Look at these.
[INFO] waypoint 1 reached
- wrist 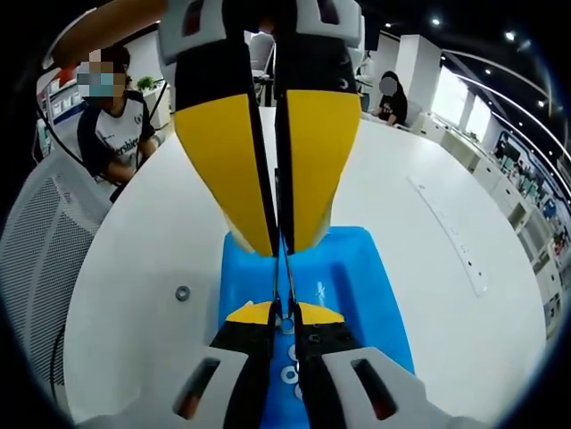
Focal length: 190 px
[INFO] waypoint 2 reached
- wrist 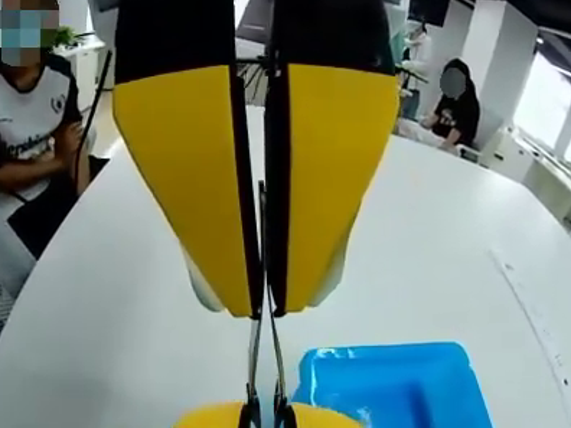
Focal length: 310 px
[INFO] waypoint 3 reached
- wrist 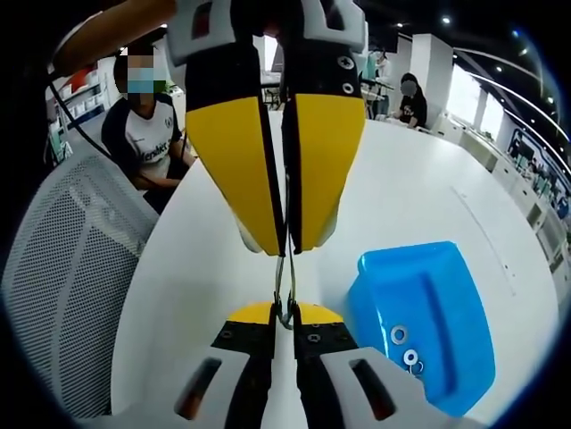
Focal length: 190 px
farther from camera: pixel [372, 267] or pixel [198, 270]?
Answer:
Pixel [198, 270]
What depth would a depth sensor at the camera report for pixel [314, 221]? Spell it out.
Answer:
Fifty-five millimetres
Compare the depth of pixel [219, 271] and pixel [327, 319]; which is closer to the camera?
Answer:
Pixel [327, 319]
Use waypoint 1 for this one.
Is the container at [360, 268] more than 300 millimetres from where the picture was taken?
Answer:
No
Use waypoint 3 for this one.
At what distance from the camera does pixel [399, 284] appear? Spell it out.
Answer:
One hundred sixty-two millimetres
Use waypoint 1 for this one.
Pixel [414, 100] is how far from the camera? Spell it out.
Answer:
Two thousand six hundred ninety-eight millimetres
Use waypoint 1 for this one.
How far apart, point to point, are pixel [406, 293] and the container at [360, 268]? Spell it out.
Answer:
Eighty-two millimetres
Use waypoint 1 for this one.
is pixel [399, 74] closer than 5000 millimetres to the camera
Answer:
Yes
